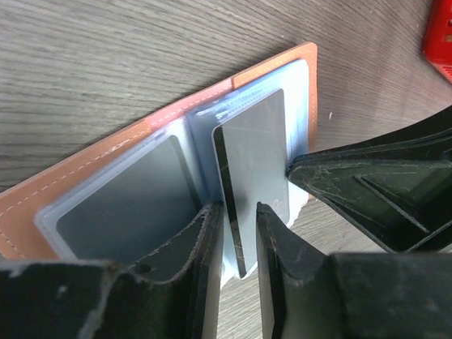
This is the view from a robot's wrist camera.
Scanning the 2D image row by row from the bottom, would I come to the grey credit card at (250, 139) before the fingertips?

no

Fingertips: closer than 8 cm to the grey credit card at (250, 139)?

yes

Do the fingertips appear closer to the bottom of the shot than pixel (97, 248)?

no

